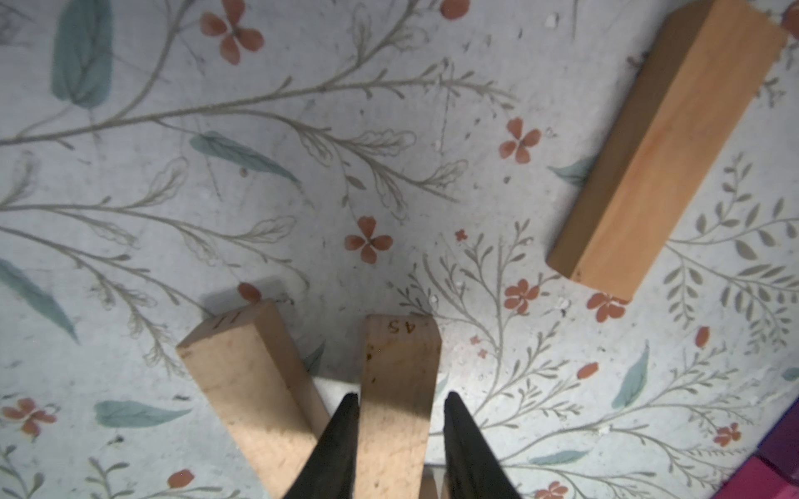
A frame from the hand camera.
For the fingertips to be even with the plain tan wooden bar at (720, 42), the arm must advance 0.9 in.
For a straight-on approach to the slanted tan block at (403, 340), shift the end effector 0.0 in right and 1.2 in up.
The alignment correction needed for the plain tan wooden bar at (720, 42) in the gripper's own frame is 3.2 in right and 3.9 in up.
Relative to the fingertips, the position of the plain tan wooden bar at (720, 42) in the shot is higher.
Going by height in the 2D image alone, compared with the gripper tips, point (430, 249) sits higher.
